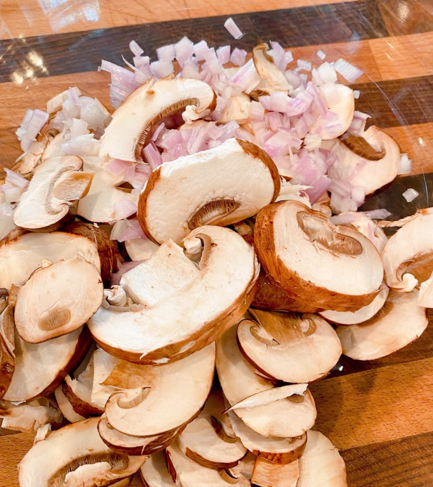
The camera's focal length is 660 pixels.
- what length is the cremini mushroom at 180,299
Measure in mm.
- 48 mm.
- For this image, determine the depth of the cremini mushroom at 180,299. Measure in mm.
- 179 mm.
